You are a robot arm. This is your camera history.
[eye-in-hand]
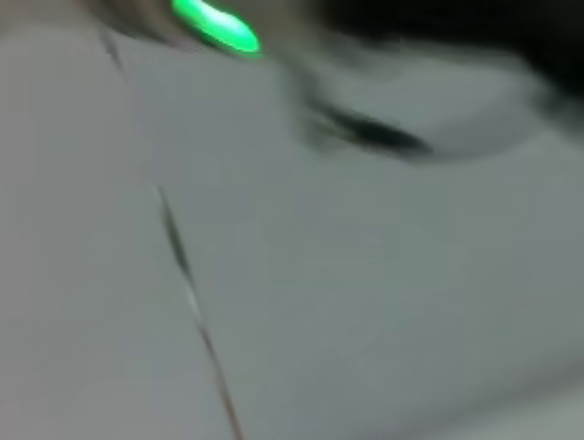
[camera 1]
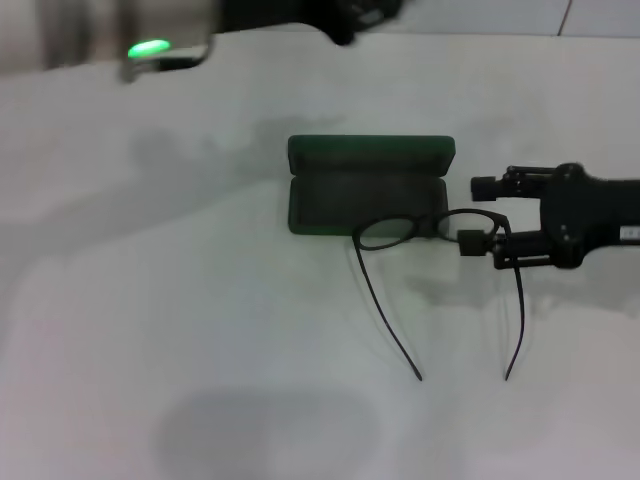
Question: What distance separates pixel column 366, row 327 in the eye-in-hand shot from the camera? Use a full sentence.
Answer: From where the picture was taken, pixel column 366, row 327 in the eye-in-hand shot is about 908 mm away.

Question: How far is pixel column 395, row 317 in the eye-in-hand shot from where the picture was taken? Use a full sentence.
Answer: The camera is separated from pixel column 395, row 317 in the eye-in-hand shot by 910 mm.

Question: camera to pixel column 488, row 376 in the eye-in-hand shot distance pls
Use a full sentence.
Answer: The depth of pixel column 488, row 376 in the eye-in-hand shot is 922 mm.

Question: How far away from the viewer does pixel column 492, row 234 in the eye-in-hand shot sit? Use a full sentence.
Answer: Along the camera's viewing axis, pixel column 492, row 234 in the eye-in-hand shot is 914 mm out.

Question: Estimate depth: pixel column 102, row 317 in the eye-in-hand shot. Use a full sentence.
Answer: Seen from the camera, pixel column 102, row 317 in the eye-in-hand shot lies at a depth of 875 mm.

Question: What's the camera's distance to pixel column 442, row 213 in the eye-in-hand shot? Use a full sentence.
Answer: Pixel column 442, row 213 in the eye-in-hand shot is at a depth of 907 mm.

